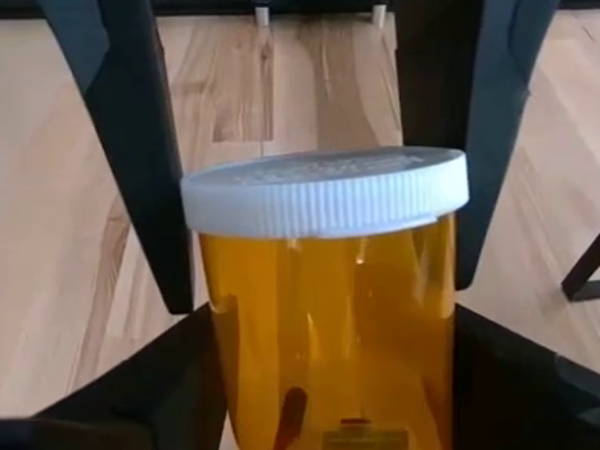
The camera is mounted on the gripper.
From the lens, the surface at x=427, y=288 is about 7 centimeters away.
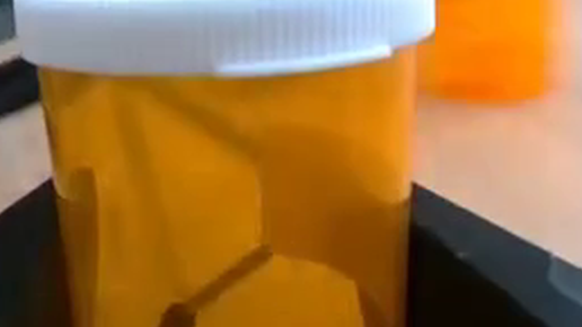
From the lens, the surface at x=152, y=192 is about 8 centimeters away.
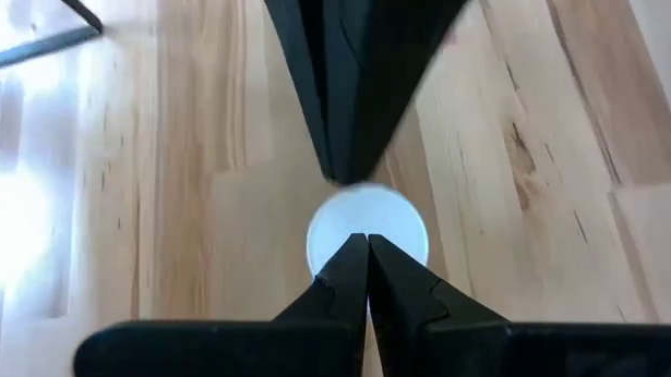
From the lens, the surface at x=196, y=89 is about 23 centimeters away.
